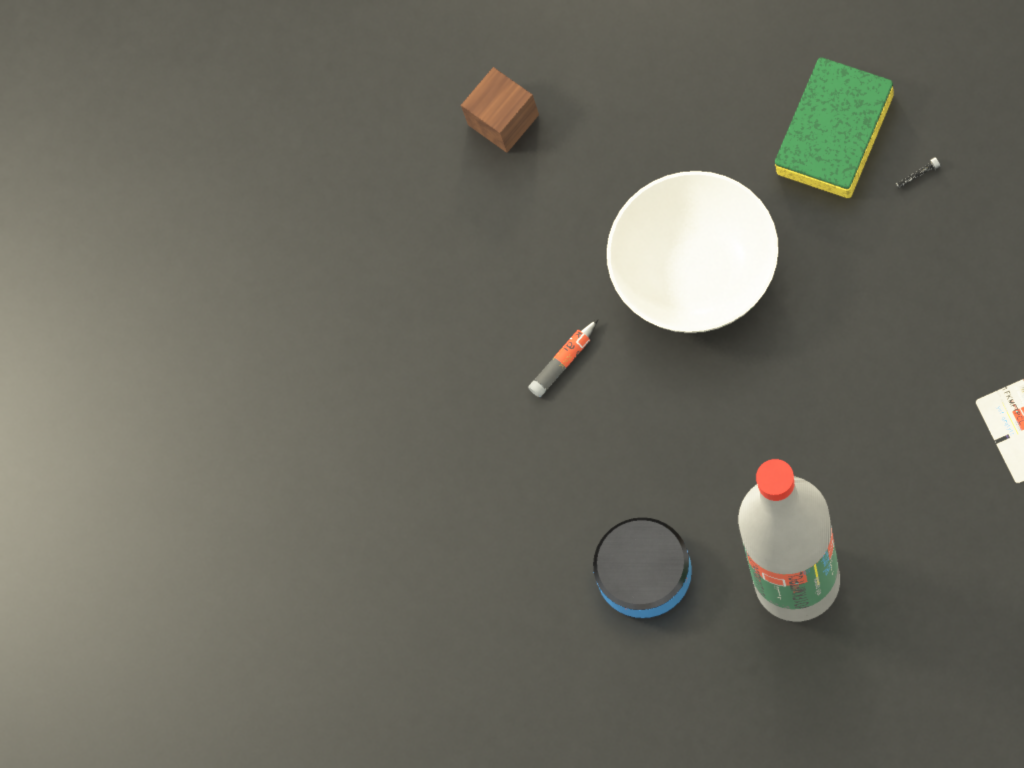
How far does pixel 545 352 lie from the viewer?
329.9 centimetres

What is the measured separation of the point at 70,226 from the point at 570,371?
502 mm

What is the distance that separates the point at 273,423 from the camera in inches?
130.39

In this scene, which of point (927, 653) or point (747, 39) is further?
point (747, 39)

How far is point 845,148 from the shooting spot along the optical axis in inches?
129.71

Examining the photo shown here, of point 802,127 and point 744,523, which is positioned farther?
point 802,127

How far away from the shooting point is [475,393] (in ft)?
10.81

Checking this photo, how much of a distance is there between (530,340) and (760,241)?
0.23 metres

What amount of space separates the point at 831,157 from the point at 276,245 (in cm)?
52.2

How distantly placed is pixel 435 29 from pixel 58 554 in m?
0.61

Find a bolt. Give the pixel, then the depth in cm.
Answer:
(918,173), 329.9 cm

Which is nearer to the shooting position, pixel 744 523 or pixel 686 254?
pixel 744 523

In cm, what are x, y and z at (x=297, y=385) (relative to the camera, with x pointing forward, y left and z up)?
(332.1, 19.7, -0.1)

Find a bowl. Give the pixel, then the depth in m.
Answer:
[692, 251], 3.308 m

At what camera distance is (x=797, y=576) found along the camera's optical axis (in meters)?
3.05

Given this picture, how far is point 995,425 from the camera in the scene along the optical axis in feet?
10.56

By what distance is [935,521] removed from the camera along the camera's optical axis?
3.20m

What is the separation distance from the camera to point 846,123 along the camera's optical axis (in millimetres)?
3303

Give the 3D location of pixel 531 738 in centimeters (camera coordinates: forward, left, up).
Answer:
(318.2, -1.7, -31.2)
